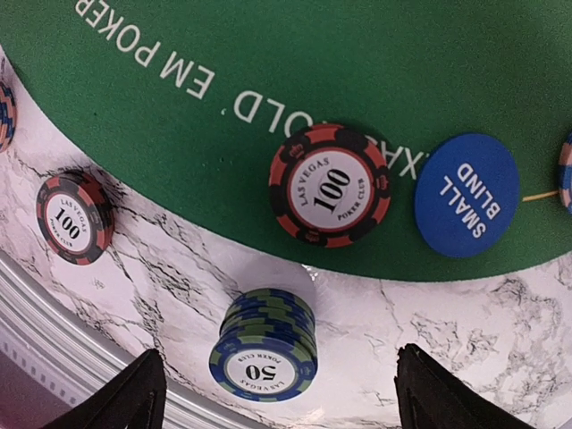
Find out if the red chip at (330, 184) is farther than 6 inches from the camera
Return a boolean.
False
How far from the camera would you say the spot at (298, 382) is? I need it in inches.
Around 4.1 inches.
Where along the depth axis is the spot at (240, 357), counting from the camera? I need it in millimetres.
Maybe 101 millimetres.
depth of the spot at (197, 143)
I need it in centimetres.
Estimated at 10.4 centimetres.
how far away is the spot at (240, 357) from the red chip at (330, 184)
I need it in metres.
~0.067 metres
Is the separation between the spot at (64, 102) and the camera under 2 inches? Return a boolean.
False
